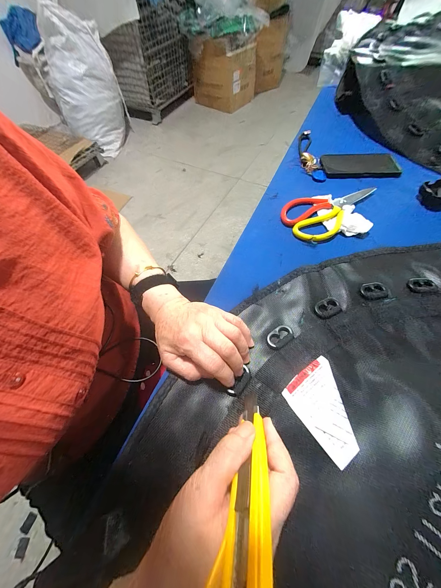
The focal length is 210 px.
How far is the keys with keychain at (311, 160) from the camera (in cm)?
50.6
